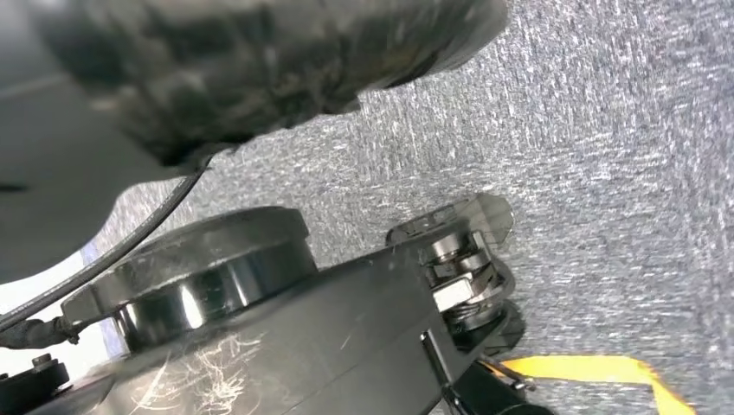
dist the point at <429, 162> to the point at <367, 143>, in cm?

7.7 centimetres

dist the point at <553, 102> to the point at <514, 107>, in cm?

3.4 centimetres

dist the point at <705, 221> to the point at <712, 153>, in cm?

5.7 centimetres

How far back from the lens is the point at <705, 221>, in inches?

12.2 inches

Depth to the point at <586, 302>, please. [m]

0.355 metres

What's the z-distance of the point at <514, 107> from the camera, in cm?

36.4 centimetres

